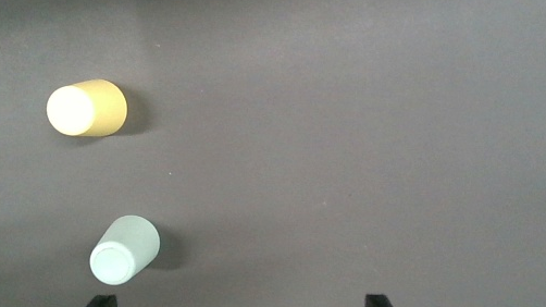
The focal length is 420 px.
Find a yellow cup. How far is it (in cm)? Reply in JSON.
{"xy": [89, 108], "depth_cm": 47.9}
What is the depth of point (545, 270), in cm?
60.2
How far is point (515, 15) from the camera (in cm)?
54.4
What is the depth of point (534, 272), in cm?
60.3
